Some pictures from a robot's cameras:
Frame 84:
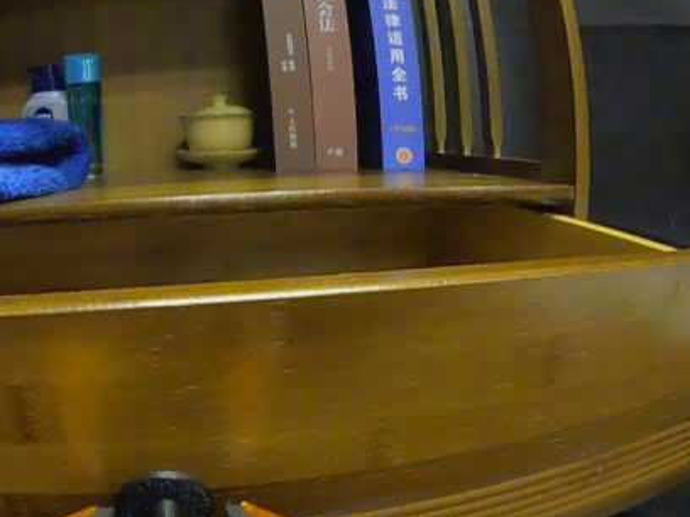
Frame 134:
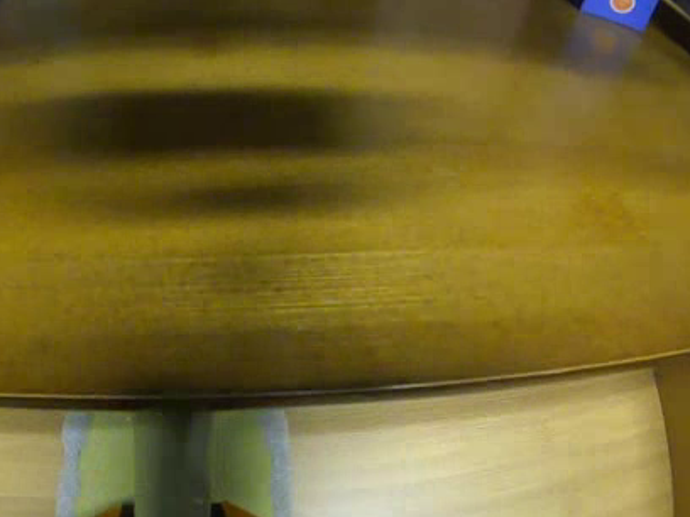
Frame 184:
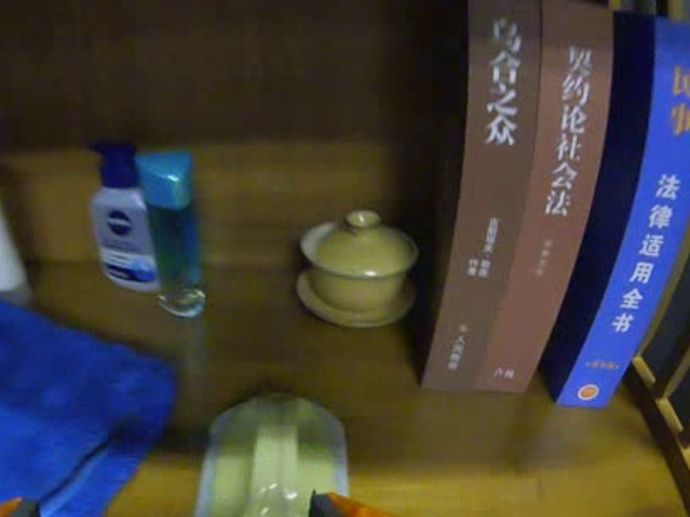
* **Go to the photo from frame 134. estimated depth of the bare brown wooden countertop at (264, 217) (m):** 0.123
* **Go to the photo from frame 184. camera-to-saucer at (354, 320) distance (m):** 0.401
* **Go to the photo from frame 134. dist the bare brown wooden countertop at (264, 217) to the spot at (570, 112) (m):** 0.117
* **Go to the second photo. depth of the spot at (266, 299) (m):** 0.112
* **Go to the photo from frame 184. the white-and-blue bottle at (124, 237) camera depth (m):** 0.407
